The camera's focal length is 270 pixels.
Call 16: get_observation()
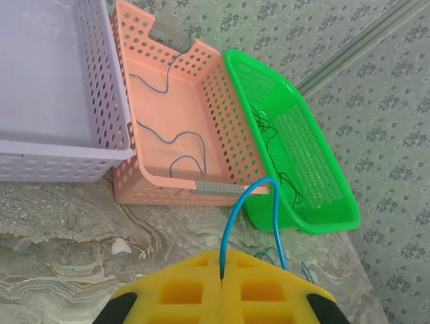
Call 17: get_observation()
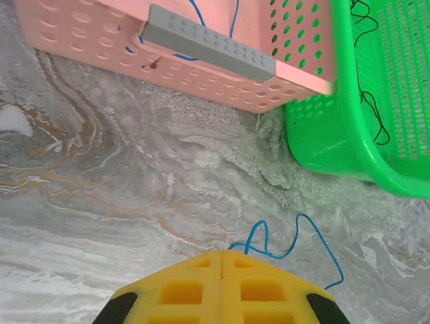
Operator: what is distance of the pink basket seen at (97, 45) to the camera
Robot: around 16.1 centimetres
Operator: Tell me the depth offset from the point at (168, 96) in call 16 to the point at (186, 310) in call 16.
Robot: around -41.7 centimetres
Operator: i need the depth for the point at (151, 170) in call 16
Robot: around 36.9 centimetres
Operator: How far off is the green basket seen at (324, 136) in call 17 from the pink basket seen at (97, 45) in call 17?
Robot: around 17.4 centimetres
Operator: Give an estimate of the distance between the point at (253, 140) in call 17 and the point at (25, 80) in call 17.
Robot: around 17.9 centimetres
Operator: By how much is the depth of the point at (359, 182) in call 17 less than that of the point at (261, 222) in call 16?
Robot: 10.3 centimetres
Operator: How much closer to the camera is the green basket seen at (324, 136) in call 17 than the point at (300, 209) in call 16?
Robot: 35.2 centimetres
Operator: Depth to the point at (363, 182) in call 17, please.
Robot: around 33.3 centimetres
